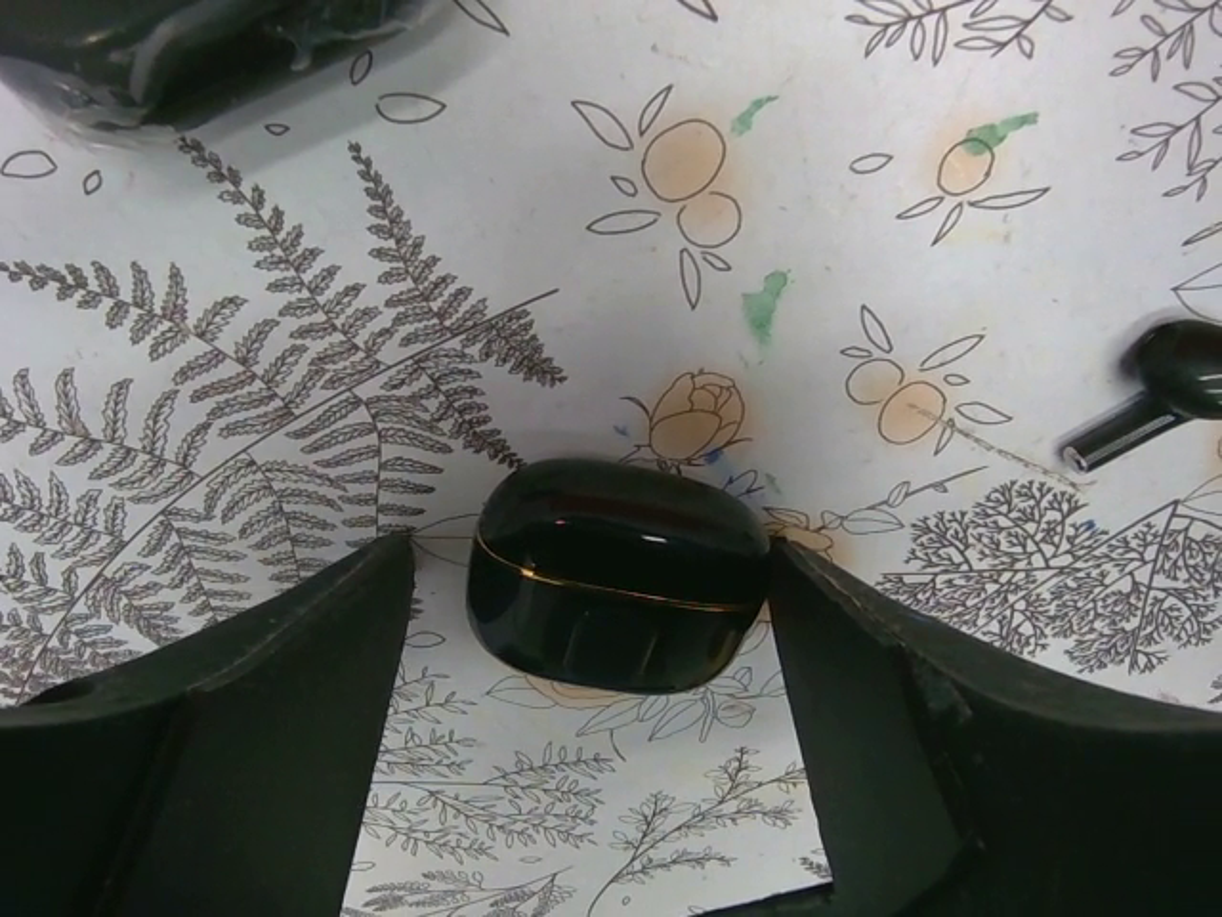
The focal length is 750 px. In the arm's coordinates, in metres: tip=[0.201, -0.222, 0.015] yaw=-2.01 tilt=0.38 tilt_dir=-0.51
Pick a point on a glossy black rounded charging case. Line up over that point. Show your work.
Glossy black rounded charging case: pixel (619, 604)
Spot straight below the gripper: (589, 555)
Gap right in the image ≈ 0.005 m
Gap up in the image ≈ 0.007 m (measured parallel to the ground, though from here the point appears below the landing spot)
Image right, in the arm's axes = (cos(yaw), sin(yaw)) = (cos(-2.01), sin(-2.01)) = (-0.425, -0.905)
Image up, in the arm's axes = (-sin(yaw), cos(yaw)) = (0.905, -0.425)
Move = gap right · image right + gap up · image up = 0.005 · (-0.425, -0.905) + 0.007 · (0.905, -0.425) = (0.004, -0.007) m
Target = tip + move = (0.201, -0.222) + (0.004, -0.007) = (0.205, -0.229) m
Length of the move = √(0.004² + (-0.007)²) = 0.008 m
Lined up to begin with (within 0.02 m)? 0.008 < 0.02, so yes
